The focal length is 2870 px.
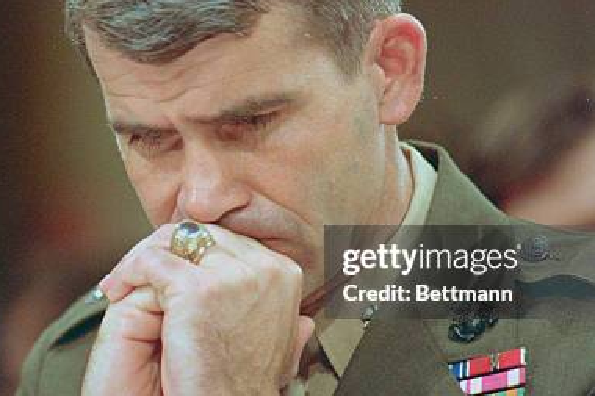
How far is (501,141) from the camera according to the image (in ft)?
20.3

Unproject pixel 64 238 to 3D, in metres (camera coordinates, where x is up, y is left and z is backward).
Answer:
(-0.09, 0.51, -6.27)

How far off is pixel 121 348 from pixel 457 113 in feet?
3.04

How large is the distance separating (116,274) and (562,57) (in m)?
1.08

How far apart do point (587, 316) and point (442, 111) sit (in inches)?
21.6

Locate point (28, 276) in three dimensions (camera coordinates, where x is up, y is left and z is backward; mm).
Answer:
(-172, 590, -6296)

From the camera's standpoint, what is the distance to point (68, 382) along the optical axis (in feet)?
20.4

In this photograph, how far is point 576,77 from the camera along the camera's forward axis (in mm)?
6207

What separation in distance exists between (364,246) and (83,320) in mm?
641

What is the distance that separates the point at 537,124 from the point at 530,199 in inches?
6.7

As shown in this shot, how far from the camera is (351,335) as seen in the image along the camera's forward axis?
6117mm

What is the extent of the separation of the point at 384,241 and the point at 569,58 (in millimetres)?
568

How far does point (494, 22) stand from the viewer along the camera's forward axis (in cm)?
617

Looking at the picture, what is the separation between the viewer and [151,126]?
19.3 feet

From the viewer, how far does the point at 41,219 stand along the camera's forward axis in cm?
628

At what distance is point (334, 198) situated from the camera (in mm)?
5960

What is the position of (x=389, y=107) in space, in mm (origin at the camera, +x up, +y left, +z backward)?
(188, -190, -5953)

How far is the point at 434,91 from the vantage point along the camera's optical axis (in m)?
6.10
